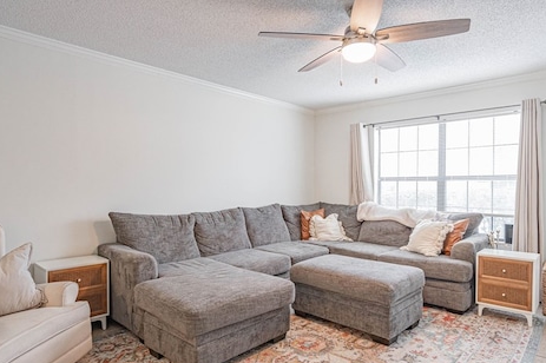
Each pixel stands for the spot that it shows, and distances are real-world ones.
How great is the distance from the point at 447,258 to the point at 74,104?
3819 mm

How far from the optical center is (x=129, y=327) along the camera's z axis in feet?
9.26

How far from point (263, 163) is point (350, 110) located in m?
1.60

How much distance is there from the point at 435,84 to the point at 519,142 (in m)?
1.13

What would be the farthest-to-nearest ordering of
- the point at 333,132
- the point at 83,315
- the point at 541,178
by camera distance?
the point at 333,132
the point at 541,178
the point at 83,315

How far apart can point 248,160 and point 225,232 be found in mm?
1228

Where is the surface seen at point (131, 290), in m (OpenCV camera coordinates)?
(-1.09, 0.85, 2.73)

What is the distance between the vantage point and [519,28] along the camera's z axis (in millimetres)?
2577

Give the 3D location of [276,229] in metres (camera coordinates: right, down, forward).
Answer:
(0.06, 0.62, 4.42)

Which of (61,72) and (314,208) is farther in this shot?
(314,208)

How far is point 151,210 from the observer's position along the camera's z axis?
3.74 meters

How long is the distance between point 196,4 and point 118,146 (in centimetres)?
173

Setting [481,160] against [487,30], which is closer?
[487,30]

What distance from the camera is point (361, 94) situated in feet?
15.3

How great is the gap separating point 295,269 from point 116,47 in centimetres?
256

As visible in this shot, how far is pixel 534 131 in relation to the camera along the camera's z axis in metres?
3.51

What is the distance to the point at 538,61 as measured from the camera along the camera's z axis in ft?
10.7

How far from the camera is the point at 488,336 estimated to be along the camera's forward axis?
8.74ft

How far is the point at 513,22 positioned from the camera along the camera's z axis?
2488 millimetres

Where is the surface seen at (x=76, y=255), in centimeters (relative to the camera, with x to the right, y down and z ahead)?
(-177, 67, 322)

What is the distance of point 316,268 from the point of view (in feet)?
9.93

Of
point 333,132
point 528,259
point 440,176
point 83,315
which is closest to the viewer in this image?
point 83,315

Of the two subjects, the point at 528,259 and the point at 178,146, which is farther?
the point at 178,146
